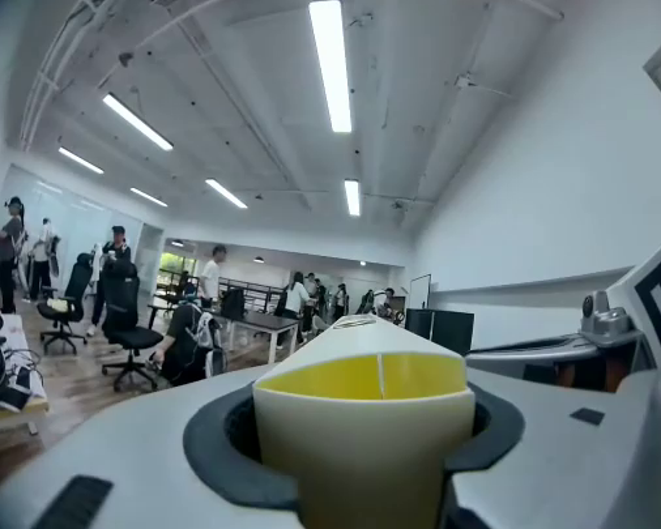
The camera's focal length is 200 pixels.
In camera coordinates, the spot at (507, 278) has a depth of 1.138 m.
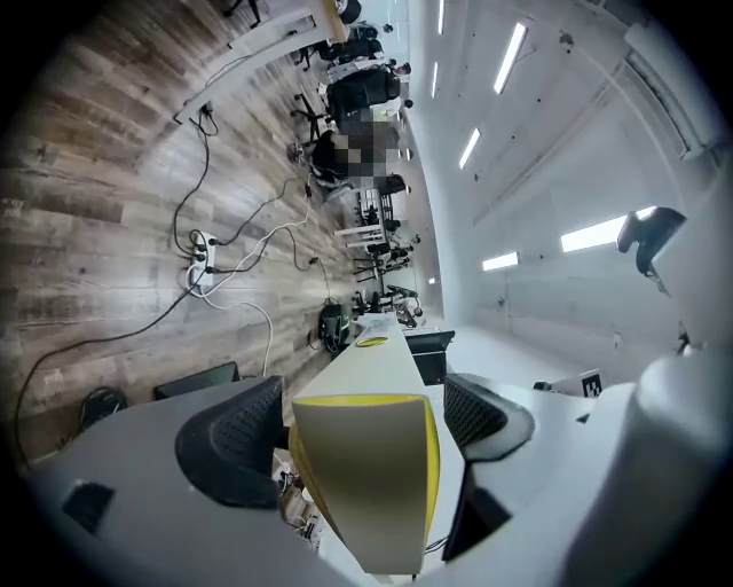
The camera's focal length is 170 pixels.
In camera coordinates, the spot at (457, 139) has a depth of 3.863 m.
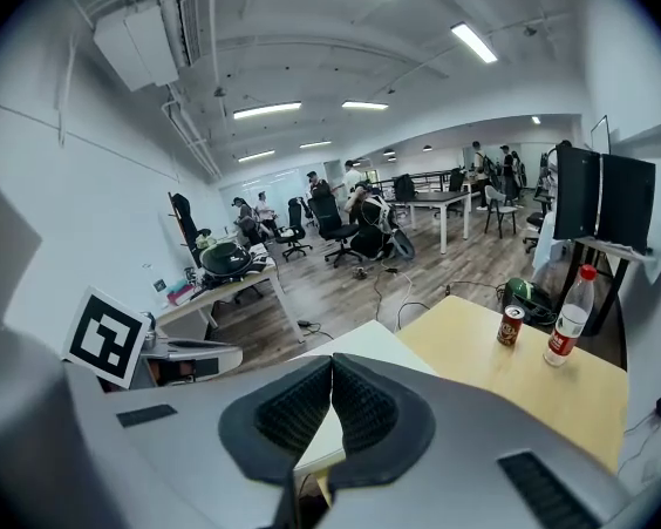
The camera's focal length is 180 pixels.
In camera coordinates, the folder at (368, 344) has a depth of 0.402 m.
